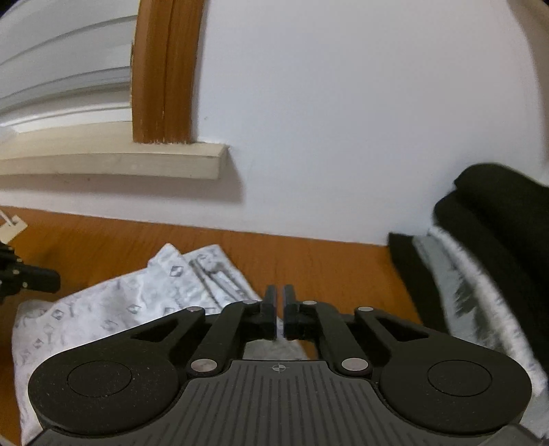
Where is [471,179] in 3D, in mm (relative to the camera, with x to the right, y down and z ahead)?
(242, -62, 254)

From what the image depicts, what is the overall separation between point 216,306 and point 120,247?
0.493 feet

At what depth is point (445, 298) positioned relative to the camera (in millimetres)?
245

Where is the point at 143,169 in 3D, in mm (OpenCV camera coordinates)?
(-140, -62, 241)

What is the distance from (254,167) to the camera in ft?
0.936

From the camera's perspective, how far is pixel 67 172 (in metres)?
0.230

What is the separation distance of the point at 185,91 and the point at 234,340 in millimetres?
241

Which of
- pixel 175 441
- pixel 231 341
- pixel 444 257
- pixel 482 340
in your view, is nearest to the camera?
pixel 175 441

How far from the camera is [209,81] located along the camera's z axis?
22.7 cm

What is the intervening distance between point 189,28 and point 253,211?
0.224 m

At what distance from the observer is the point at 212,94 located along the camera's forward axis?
0.773ft

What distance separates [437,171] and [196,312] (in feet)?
1.093

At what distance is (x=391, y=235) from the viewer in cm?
33.9

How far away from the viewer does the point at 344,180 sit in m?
0.297

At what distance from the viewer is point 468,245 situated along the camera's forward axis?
25.5cm

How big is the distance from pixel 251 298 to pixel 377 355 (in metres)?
0.184

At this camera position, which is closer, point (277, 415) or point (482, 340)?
point (277, 415)

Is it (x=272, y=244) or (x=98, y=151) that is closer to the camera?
(x=98, y=151)

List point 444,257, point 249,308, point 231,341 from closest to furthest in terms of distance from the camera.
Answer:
point 231,341 → point 249,308 → point 444,257

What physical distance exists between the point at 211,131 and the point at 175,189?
86 mm

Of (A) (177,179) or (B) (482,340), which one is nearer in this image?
(B) (482,340)

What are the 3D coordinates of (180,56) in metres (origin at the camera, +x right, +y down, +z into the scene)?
(-0.095, -0.169, 0.200)

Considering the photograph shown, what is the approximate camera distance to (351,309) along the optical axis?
0.815 ft
